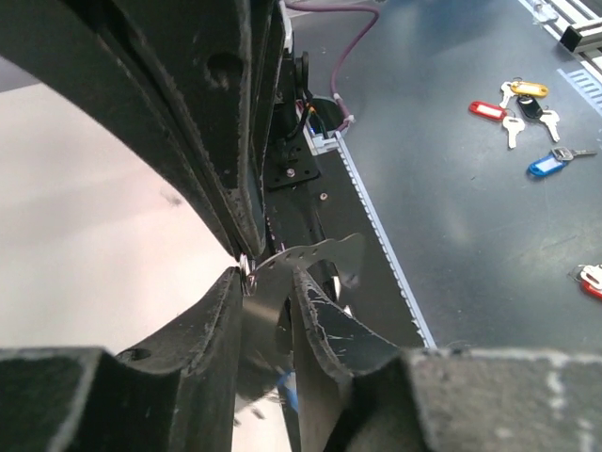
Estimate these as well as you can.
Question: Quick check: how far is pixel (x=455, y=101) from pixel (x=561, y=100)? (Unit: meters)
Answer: Best guess: 0.138 m.

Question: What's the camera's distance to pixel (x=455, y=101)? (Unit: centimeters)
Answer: Around 58.7 cm.

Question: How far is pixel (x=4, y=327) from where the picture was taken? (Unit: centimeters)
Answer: About 43.4 cm.

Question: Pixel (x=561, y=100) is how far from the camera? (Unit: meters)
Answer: The camera is 0.579 m from pixel (x=561, y=100).

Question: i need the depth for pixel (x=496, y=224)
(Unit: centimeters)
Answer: Somewhere near 48.1 cm.

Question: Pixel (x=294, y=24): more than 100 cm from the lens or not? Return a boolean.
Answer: False

